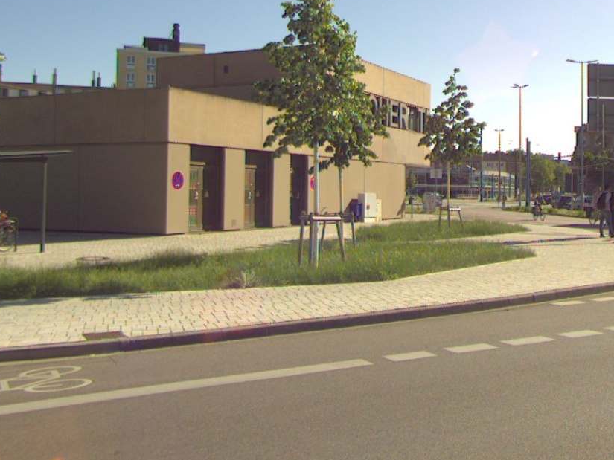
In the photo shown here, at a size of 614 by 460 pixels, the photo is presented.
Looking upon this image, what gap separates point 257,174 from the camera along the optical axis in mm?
28605

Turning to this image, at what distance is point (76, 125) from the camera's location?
84.3 feet

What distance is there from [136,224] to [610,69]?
678 inches

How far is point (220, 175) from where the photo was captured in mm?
26320

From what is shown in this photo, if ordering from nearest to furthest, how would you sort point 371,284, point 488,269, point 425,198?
point 371,284 < point 488,269 < point 425,198

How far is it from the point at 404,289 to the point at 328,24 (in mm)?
5574

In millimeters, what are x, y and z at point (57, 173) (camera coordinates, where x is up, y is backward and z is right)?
(1908, -26326, -8444)

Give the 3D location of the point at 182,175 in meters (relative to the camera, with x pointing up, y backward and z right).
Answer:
(1.72, -24.57, -3.98)

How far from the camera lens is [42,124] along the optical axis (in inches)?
1045

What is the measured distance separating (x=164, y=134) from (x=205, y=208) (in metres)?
3.32

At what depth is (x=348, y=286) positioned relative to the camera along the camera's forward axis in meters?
10.8

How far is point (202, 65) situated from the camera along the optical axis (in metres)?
34.4

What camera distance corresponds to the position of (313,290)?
10431mm

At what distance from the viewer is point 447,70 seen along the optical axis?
85.0 ft

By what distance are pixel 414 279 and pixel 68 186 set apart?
1754 cm

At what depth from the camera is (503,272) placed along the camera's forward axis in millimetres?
12121

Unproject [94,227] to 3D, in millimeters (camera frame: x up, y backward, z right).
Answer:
(135, -25594, -6981)

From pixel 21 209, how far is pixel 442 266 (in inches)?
727

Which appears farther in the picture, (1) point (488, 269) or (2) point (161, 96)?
(2) point (161, 96)

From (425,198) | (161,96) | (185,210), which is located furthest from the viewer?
(425,198)

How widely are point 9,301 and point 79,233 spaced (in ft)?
42.2

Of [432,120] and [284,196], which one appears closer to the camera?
[432,120]

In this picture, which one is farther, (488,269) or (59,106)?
(59,106)
